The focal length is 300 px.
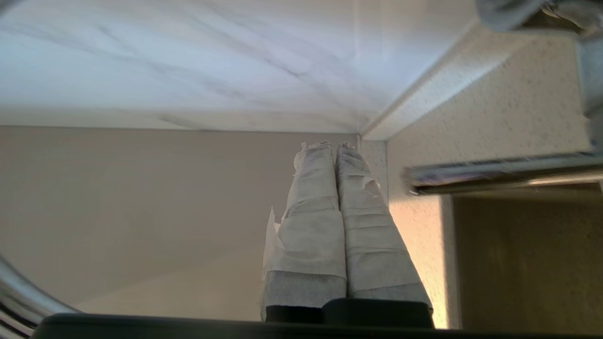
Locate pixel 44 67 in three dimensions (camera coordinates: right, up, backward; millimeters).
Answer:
(-265, 106, -307)

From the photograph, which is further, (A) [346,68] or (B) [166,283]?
(B) [166,283]

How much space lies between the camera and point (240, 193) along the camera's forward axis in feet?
1.63

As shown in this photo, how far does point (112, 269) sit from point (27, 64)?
0.31m

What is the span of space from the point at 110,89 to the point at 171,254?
0.851 ft

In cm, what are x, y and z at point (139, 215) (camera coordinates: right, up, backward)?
(-26.1, -7.2, -48.1)

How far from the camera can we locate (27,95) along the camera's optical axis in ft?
1.23

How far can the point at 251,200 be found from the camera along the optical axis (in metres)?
0.50

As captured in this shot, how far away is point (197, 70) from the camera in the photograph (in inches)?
12.42

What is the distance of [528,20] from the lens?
10.9 centimetres

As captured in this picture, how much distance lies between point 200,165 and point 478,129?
39.9cm

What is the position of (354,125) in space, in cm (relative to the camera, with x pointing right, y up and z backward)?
(8.3, 7.3, -48.4)

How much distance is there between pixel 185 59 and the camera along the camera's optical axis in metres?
0.29

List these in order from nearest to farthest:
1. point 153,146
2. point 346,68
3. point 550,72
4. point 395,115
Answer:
point 550,72 < point 346,68 < point 395,115 < point 153,146

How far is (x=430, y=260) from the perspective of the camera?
0.36 metres

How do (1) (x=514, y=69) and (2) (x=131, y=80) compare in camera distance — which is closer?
(1) (x=514, y=69)

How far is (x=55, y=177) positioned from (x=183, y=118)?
0.782 feet

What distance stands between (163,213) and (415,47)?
42.8 cm

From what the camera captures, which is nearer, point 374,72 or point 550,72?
point 550,72

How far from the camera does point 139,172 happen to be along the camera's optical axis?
0.49m

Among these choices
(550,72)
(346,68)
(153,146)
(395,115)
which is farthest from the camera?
(153,146)

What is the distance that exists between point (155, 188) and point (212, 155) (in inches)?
4.13

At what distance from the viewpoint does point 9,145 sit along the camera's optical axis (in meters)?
0.48
